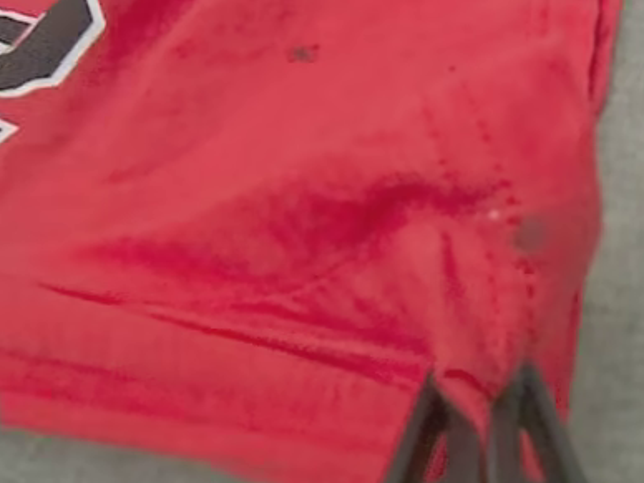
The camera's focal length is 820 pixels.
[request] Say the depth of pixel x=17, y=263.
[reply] 17.8 cm.
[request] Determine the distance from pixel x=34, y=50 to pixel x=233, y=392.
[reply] 14.1 cm.
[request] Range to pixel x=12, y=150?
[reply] 21.6 cm.
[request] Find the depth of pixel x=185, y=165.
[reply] 19.3 cm.
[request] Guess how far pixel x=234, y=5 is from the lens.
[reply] 22.6 cm.
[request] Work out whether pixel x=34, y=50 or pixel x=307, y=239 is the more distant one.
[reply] Pixel x=34, y=50.
